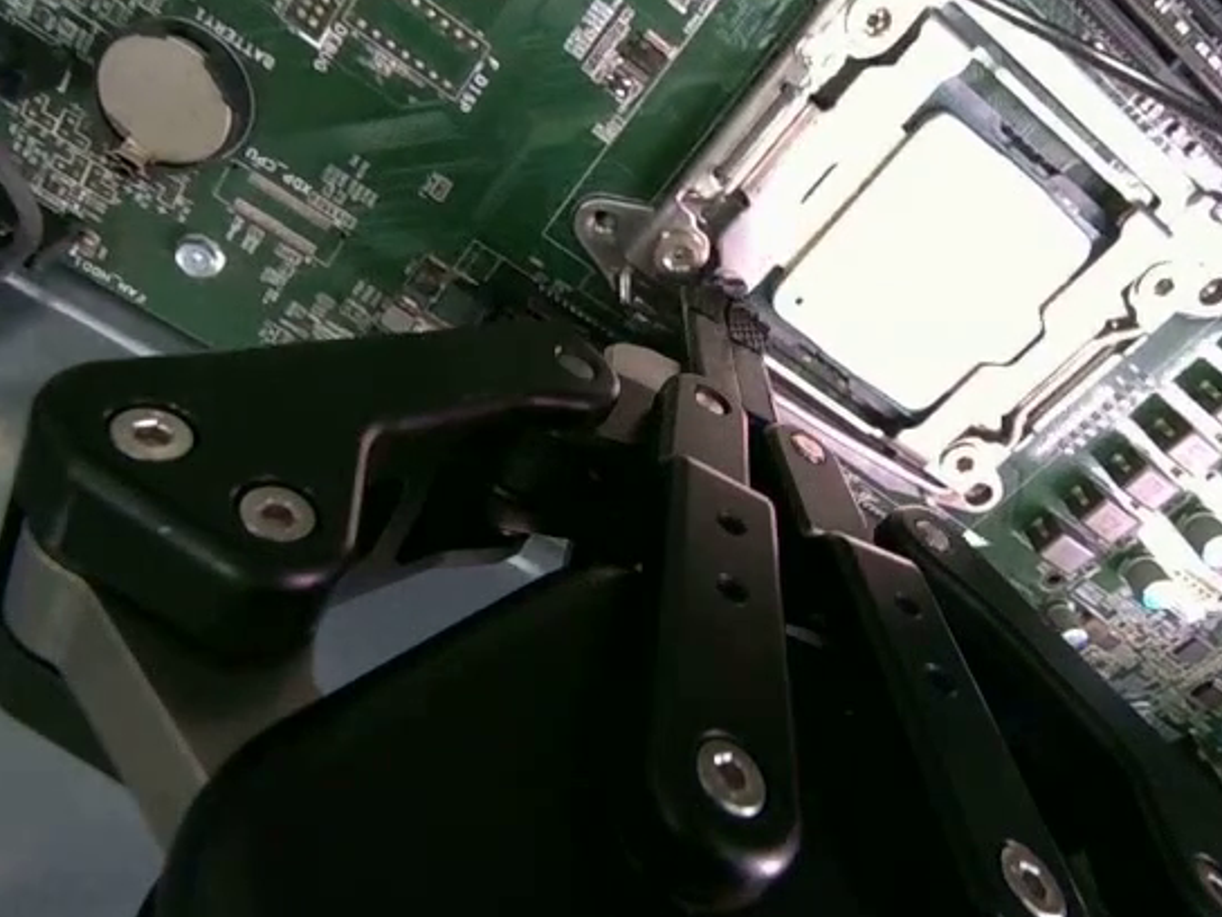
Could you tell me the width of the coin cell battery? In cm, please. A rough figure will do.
2

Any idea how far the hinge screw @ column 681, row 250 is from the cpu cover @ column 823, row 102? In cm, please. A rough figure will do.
3

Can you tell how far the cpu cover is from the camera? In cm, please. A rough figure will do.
14

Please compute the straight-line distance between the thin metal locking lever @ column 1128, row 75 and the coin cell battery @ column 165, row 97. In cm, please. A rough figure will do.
15

